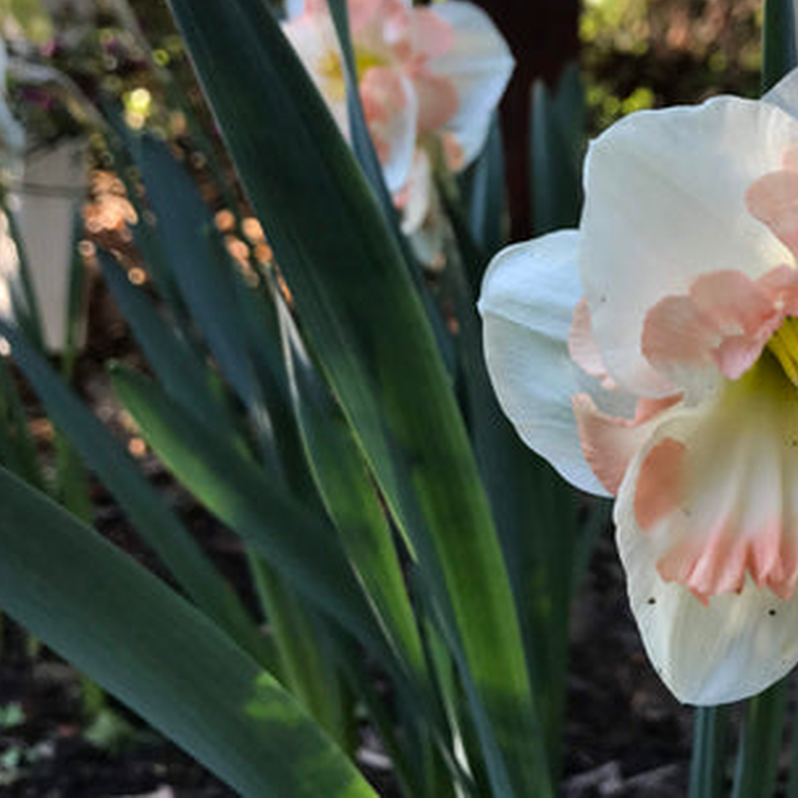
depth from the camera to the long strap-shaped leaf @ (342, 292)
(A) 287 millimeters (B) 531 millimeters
A
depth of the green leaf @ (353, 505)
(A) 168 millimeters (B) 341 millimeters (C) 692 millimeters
B
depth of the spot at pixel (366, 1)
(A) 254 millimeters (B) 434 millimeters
B
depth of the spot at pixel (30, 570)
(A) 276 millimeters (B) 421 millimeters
A
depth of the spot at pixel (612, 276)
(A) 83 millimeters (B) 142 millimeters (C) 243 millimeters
C
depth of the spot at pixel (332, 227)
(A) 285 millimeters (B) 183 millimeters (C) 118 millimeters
A
